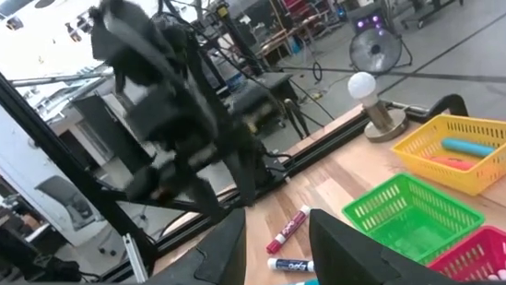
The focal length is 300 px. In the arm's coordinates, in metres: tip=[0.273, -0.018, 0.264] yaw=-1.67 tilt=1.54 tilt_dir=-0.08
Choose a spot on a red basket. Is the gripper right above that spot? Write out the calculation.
Red basket: pixel (490, 252)
Spot straight below the gripper: below the picture
Gap right in the picture ~ 0.148 m
Gap up in the picture ~ 0.162 m
Picture right, in the arm's axes = (cos(yaw), sin(yaw)) = (cos(-1.67), sin(-1.67)) = (-0.099, -0.995)
Picture up, in the arm's axes = (-sin(yaw), cos(yaw)) = (0.995, -0.099)
Move = gap right * picture right + gap up * picture up = 0.148 * (-0.099, -0.995) + 0.162 * (0.995, -0.099) = (0.147, -0.163) m
Target = tip + move = (0.273, -0.018) + (0.147, -0.163) = (0.420, -0.181) m
Length of the move = sqrt(0.147**2 + (-0.163)**2) = 0.219 m
Lined up (within 0.02 m)? 0.219 >= 0.02, so no
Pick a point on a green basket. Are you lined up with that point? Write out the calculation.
Green basket: pixel (417, 220)
Spot straight below the gripper: below the picture
Gap right in the picture ~ 0.122 m
Gap up in the picture ~ 0.281 m
Picture right, in the arm's axes = (cos(yaw), sin(yaw)) = (cos(-1.67), sin(-1.67)) = (-0.099, -0.995)
Picture up, in the arm's axes = (-sin(yaw), cos(yaw)) = (0.995, -0.099)
Move = gap right * picture right + gap up * picture up = 0.122 * (-0.099, -0.995) + 0.281 * (0.995, -0.099) = (0.268, -0.149) m
Target = tip + move = (0.273, -0.018) + (0.268, -0.149) = (0.541, -0.167) m
Length of the move = sqrt(0.268**2 + (-0.149)**2) = 0.307 m
Lined up (within 0.02 m)? 0.307 >= 0.02, so no
